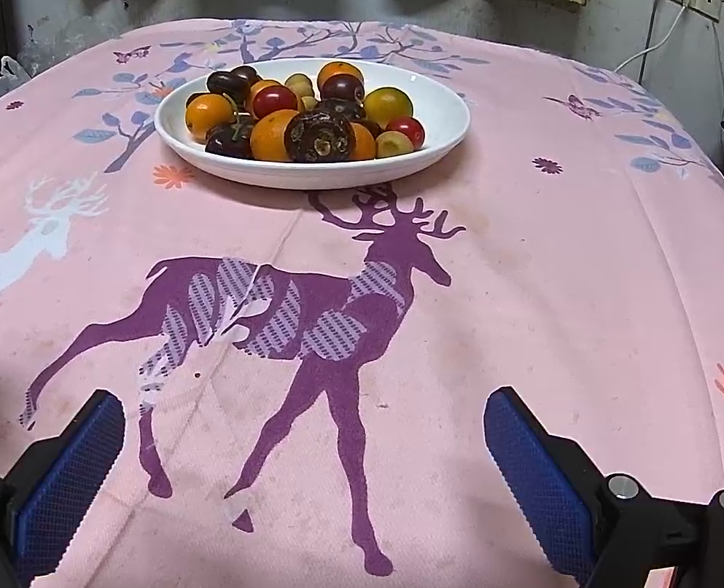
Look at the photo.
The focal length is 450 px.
Say which is more distant from the camera: the spot at <47, 74> or the spot at <12, 416>. Reply in plain English. -> Ranking the spot at <47, 74> and the spot at <12, 416> by depth, the farther comes out as the spot at <47, 74>.
Of the spot at <550, 470> and the spot at <274, 303>, which one is farther from the camera? Reply in plain English. -> In terms of distance to the camera, between the spot at <274, 303> and the spot at <550, 470> the larger belongs to the spot at <274, 303>.
Tell me the distance between the camera and the spot at <141, 92>. In metres, please. Round it. Reply in plain English. -> The spot at <141, 92> has a depth from the camera of 0.42 meters.
Who is nearer to the camera, the spot at <541, 414> or the spot at <491, 136>? Reply in plain English. -> Of the spot at <541, 414> and the spot at <491, 136>, the shallower in depth is the spot at <541, 414>.
Estimate, in the real 3D scene, the distance from the spot at <274, 303> to the spot at <141, 92>. In metres, please. Round it. Reply in plain English. -> The real-world distance between the spot at <274, 303> and the spot at <141, 92> is approximately 0.37 meters.
Checking: how far is the spot at <47, 74> from the spot at <541, 414> (metres)? Round it. Reply in plain English. -> distance from the spot at <47, 74> to the spot at <541, 414> is roughly 0.71 meters
